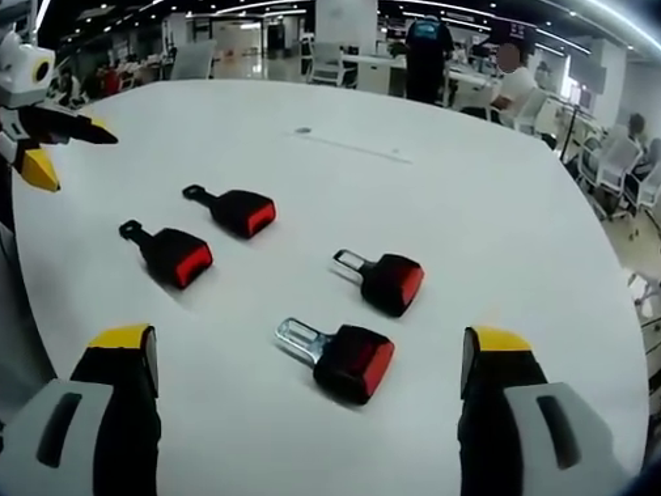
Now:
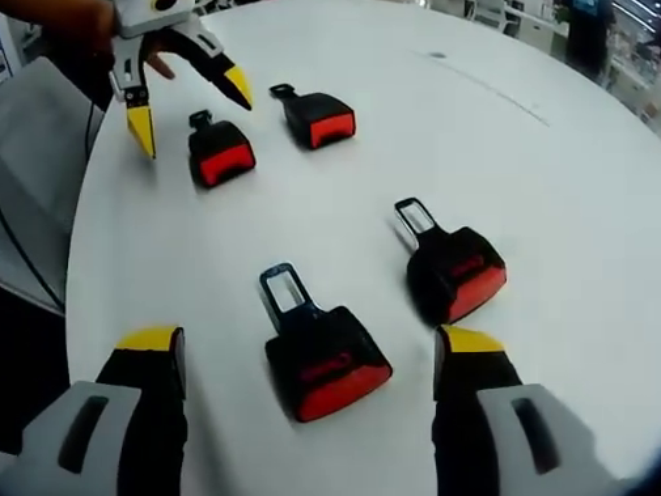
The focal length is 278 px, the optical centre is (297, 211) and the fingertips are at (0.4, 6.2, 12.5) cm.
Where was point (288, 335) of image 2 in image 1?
[327, 352]
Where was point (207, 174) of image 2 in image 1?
[181, 277]
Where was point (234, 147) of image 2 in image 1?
[197, 250]
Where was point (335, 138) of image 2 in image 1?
[263, 224]
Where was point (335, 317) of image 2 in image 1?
[345, 331]
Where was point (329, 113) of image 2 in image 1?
[255, 206]
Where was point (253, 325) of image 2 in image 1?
[282, 369]
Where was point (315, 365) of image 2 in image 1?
[356, 359]
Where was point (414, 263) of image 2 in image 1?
[367, 286]
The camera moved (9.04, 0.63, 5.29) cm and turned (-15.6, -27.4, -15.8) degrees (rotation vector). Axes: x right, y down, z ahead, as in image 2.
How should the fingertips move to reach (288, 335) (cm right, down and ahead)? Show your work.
Match in image 1: (327, 352)
Lens distortion: noticeable, but triangulation still works here
Without the rotation = (327, 352) rotated by (15.6, 27.4, 15.8) degrees = (434, 301)
Shift in x = 434 - 288 = 146 px
Pixels from centre = 434 - 297 = 137 px
Depth = (focal length * move right - pixels from centre * move ahead) / shift = (278 * 9.04 - 137 * 5.29) / 146 = (2513.12 - 724.73) / 146 = 1788.39 / 146 = 12.2 cm
Right of the camera: about -0.4 cm
Down from the camera: about 5.9 cm
From the fingertips = (right, down, depth) - fingertips = (-0.4, 5.9, 12.2) - (0.4, 6.2, 12.5) = (-0.8, -0.3, -0.3) cm
If I closed now, would that point be between the fingertips? yes
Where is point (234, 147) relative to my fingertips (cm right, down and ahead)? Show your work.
Match in image 1: (197, 250)
Lens distortion: small
Without the rotation = (197, 250) rotated by (15.6, 27.4, 15.8) degrees = (337, 164)
Shift in x = 337 - 234 = 103 px
Pixels from centre = 337 - 297 = 40 px
Depth = (focal length * move right - pixels from centre * move ahead) / shift = (278 * 9.04 - 40 * 5.29) / 103 = (2513.12 - 211.6) / 103 = 2301.52 / 103 = 22.3 cm
Right of the camera: about -5.2 cm
Down from the camera: about -5.3 cm
From the fingertips = (right, down, depth) - fingertips = (-5.2, -5.3, 22.3) - (0.4, 6.2, 12.5) = (-5.6, -11.5, 9.8) cm
If I closed now, would that point be between the fingertips? no
